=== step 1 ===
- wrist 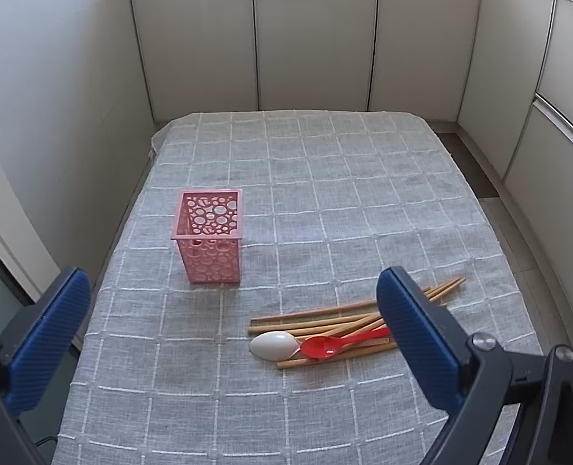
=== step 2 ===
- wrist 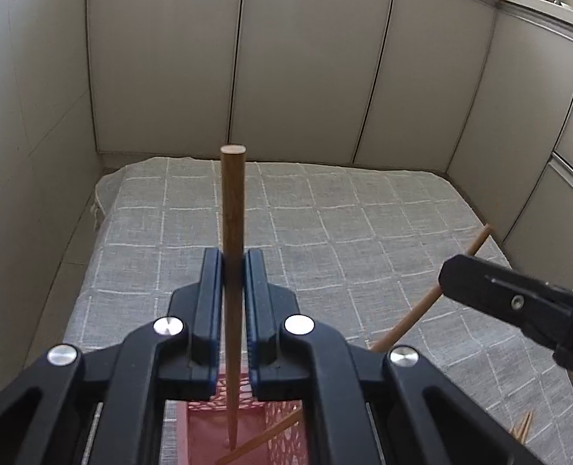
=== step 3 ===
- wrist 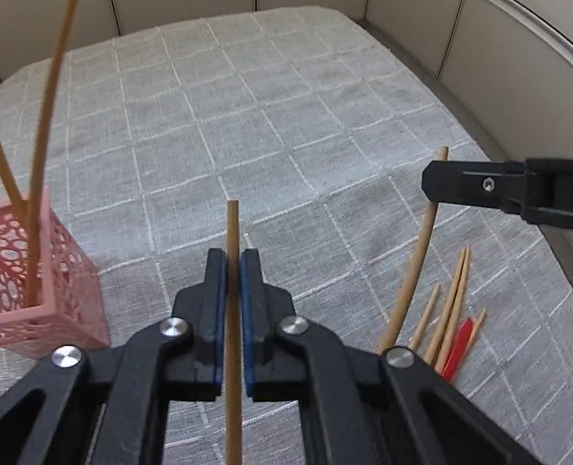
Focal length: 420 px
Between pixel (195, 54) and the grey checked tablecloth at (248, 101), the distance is thirteen centimetres.
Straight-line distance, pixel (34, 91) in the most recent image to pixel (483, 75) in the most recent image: ninety-two centimetres.
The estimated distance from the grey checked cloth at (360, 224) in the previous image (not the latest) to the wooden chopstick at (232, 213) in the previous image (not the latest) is forty-one centimetres.
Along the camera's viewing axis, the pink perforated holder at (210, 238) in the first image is thirty-six centimetres out.
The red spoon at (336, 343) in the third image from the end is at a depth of thirty-seven centimetres.
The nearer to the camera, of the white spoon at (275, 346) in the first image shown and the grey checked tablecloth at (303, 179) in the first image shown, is the white spoon.
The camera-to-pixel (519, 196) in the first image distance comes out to ninety centimetres.
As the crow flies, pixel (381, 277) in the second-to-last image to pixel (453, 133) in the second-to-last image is eighty-six centimetres.
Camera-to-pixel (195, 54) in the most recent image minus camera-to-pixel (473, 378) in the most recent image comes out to eighteen centimetres.
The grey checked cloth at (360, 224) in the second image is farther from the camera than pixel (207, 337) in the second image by forty-two centimetres.
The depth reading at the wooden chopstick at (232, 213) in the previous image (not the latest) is ten centimetres.
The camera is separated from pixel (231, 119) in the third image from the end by seventy-two centimetres.
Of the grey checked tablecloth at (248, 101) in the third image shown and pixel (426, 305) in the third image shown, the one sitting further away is the grey checked tablecloth at (248, 101) in the third image shown.
